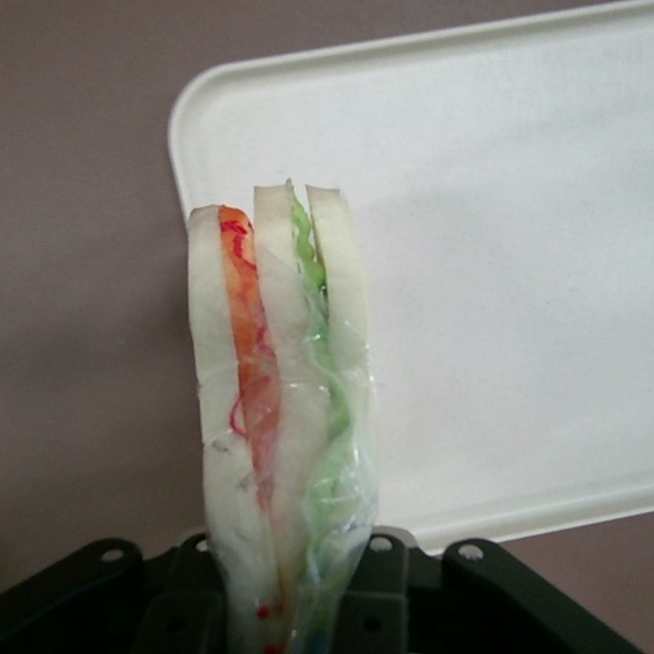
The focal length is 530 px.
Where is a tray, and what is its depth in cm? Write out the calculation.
Position in the image: (557, 183)
Edge pixels: (466, 27), (544, 530)
Size in the image = √((544 − 466)² + (530 − 27)²) = 509 px
Real size ≈ 27.3 cm
Distance from the camera = focal length × real size / size in the image = 530 × 27.3 / 509 = 28.4 cm
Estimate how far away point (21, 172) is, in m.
0.252
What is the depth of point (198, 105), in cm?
24.7
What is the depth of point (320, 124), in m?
0.255
